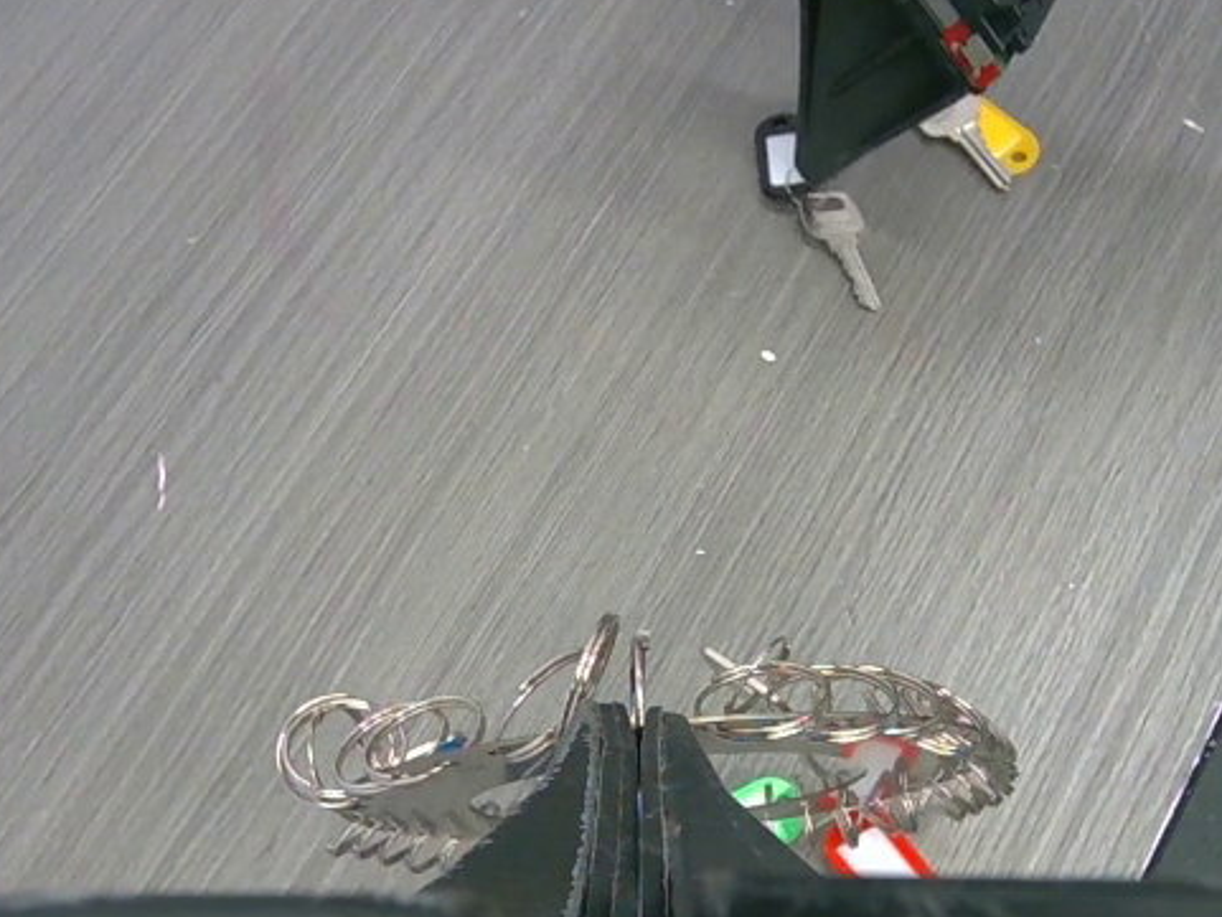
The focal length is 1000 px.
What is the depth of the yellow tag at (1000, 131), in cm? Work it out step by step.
True span ≈ 2.9 cm
Edges: (981, 112), (1033, 164)
Span in pixels = sqrt((1033 - 981)^2 + (164 - 112)^2) = 74 px
Depth = focal length * true span / span in pixels = 1000 * 2.9 / 74 = 39.2 cm
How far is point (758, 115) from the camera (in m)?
0.40
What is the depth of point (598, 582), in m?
0.35
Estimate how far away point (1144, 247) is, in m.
0.36
